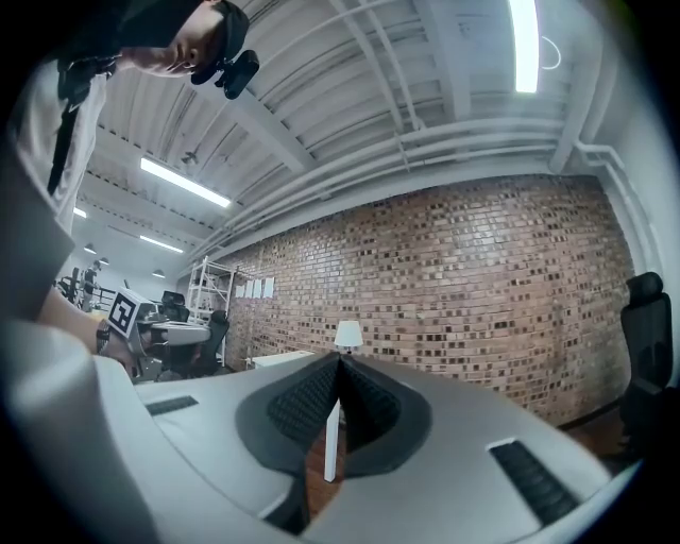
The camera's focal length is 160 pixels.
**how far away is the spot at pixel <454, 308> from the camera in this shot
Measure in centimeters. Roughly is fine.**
103 centimeters or so.

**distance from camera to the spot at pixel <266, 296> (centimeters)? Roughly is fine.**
Its depth is about 206 centimeters.

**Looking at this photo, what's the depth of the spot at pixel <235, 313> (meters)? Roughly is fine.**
2.40 meters, roughly.

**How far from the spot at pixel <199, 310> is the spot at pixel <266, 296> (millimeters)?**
I'd say 1307 millimeters.

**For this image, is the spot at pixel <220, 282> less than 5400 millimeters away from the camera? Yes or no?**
Yes.

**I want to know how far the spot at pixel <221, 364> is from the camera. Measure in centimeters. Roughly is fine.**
I'd say 223 centimeters.

